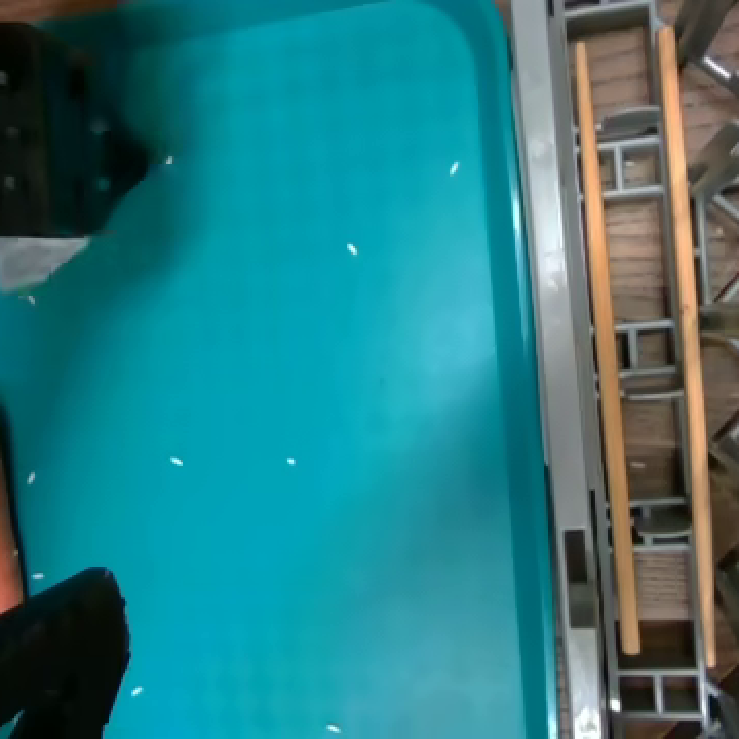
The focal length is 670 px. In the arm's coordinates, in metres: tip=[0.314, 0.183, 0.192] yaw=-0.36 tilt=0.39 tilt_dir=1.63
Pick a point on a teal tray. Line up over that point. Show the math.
Teal tray: at (247, 352)
Going straight down, the gripper lands at: (516, 415)
Error right in the picture: about -0.125 m
Error up in the picture: about 0.025 m
Picture right, in the arm's axes = (cos(yaw), sin(yaw)) = (cos(-0.36), sin(-0.36)) = (0.936, -0.352)
Picture up, in the arm's axes = (-sin(yaw), cos(yaw)) = (0.352, 0.936)
Move = error right * picture right + error up * picture up = -0.125 * (0.936, -0.352) + 0.025 * (0.352, 0.936) = (-0.108, 0.067) m
Target = tip + move = (0.314, 0.183) + (-0.108, 0.067) = (0.206, 0.250) m
Length of the move = sqrt((-0.108)^2 + 0.067^2) = 0.127 m
Lined up before the move (within 0.02 m)? 0.127 >= 0.02, so no
